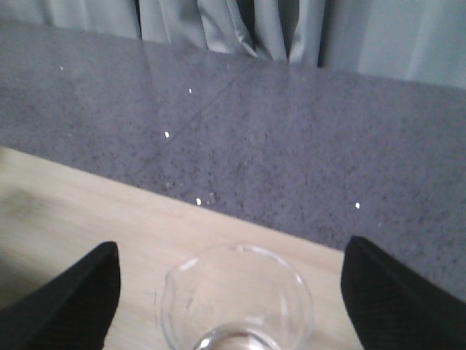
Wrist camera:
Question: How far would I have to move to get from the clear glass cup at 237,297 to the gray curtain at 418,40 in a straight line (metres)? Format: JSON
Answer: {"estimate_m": 0.396}

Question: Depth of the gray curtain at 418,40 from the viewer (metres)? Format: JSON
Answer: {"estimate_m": 0.431}

